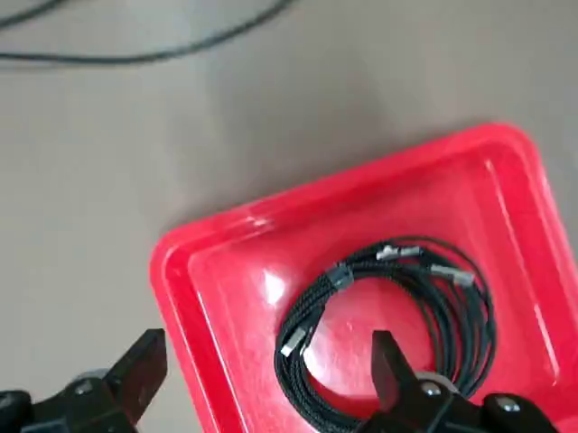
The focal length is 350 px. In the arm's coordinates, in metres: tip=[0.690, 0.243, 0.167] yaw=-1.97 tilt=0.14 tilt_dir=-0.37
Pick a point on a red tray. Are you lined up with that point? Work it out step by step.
Red tray: at (229, 271)
Spot straight below the gripper: (285, 278)
Offset right in the image ≈ -0.052 m
Offset up in the image ≈ 0.007 m
Image right, in the arm's axes = (cos(yaw), sin(yaw)) = (cos(-1.97), sin(-1.97)) = (-0.389, -0.921)
Image up, in the arm's axes = (-sin(yaw), cos(yaw)) = (0.921, -0.389)
Move = offset right * image right + offset up * image up = -0.052 * (-0.389, -0.921) + 0.007 * (0.921, -0.389) = (0.027, 0.045) m
Goal = tip + move = (0.690, 0.243) + (0.027, 0.045) = (0.717, 0.288) m
Distance to move = sqrt(0.027^2 + 0.045^2) = 0.052 m
Lined up (within 0.02 m)? 0.052 >= 0.02, so no
